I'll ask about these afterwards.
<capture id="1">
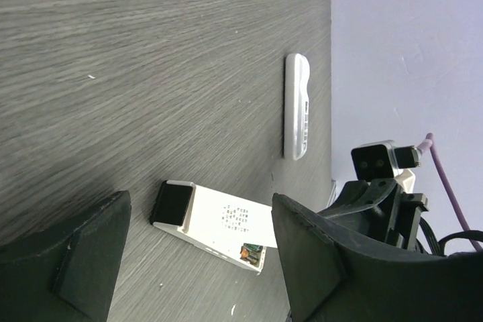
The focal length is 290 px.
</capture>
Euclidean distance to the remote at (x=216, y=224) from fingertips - 1.6 in
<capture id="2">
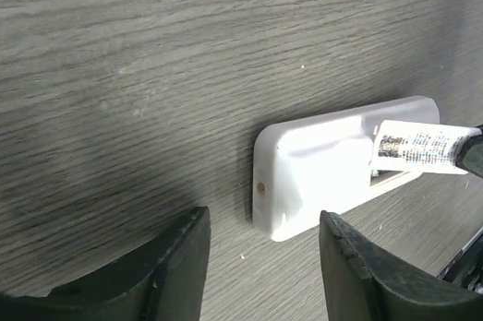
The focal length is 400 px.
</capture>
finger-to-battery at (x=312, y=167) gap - 1.2 in
